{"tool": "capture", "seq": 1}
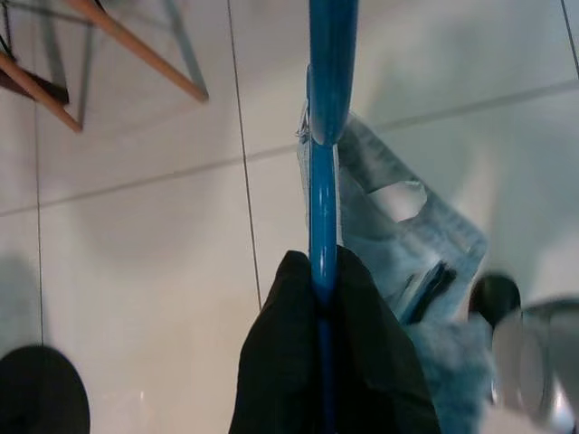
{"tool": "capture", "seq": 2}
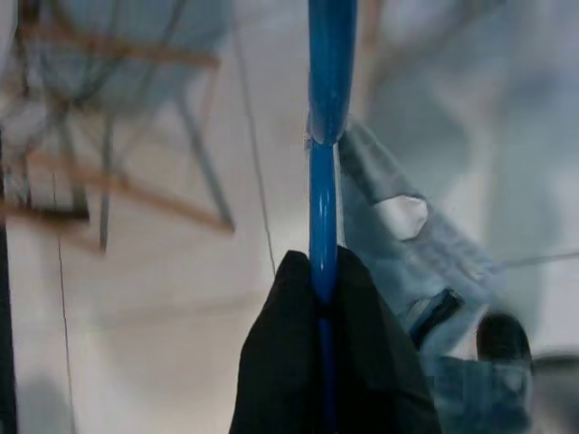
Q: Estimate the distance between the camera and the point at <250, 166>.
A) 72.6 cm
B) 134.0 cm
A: A
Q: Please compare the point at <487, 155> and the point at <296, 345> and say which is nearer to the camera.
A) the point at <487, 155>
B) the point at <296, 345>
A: B
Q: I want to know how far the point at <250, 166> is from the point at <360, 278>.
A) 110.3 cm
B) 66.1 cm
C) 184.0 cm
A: B
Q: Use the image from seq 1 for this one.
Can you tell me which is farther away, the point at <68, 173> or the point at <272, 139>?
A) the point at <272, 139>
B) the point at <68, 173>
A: B
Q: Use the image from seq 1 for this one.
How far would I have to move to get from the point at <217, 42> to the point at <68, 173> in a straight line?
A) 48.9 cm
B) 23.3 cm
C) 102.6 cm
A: A
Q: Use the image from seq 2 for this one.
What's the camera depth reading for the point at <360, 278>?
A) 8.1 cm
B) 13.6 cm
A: A
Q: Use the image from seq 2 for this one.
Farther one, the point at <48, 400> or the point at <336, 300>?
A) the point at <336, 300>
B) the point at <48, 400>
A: B
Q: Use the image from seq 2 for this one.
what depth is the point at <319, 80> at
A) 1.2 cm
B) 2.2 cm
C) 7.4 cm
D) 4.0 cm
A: C
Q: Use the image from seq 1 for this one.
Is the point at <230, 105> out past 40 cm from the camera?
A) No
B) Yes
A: B
